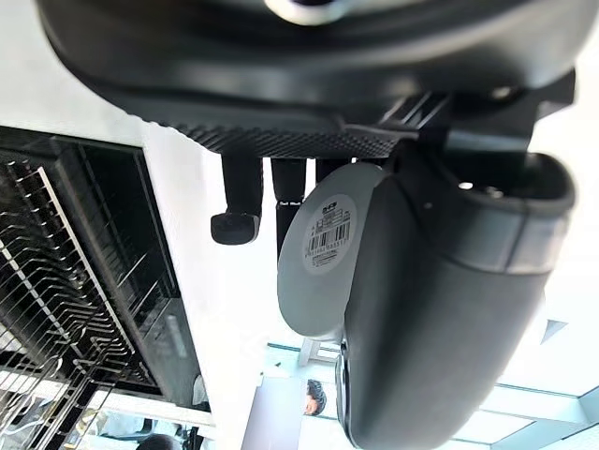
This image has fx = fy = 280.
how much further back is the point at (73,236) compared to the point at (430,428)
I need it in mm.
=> 249 millimetres
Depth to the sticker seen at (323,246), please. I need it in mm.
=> 98 millimetres
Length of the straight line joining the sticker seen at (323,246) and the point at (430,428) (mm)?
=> 58 millimetres
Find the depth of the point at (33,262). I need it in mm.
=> 371 millimetres
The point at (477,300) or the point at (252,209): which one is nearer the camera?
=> the point at (477,300)
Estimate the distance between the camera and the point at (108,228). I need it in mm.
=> 291 millimetres
